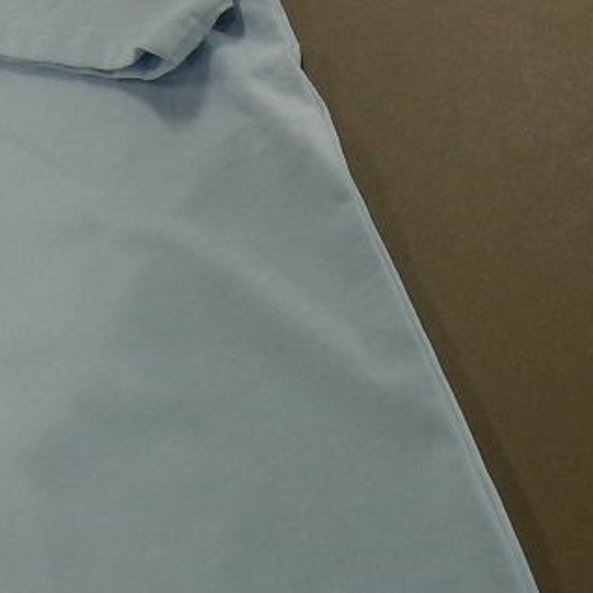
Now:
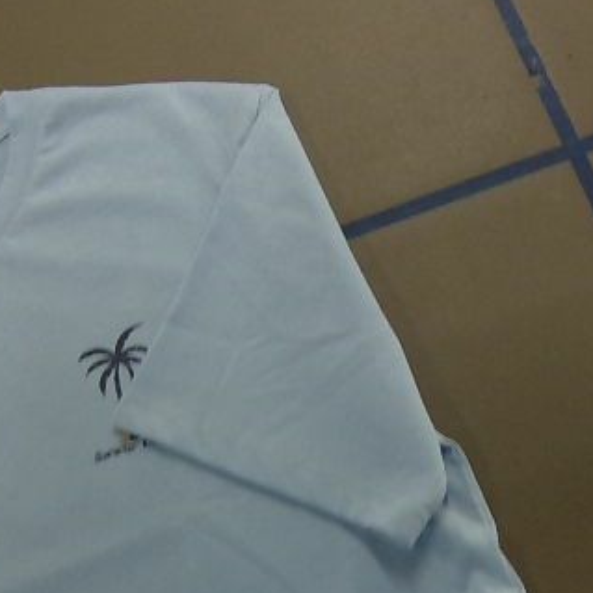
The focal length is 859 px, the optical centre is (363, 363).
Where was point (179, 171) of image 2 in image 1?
out of view
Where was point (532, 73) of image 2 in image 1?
out of view
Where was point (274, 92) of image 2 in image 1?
out of view
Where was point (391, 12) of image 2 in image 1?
out of view
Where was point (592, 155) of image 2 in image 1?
out of view
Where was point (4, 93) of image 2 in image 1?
out of view
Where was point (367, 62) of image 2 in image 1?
out of view
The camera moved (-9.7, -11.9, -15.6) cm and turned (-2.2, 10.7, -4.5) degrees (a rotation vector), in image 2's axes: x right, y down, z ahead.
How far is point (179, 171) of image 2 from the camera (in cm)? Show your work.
Same point in image 1: out of view, so can't triangulate
Depth ~ 50.9 cm
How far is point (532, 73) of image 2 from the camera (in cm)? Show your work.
Same point in image 1: out of view, so can't triangulate
Depth ~ 50.3 cm
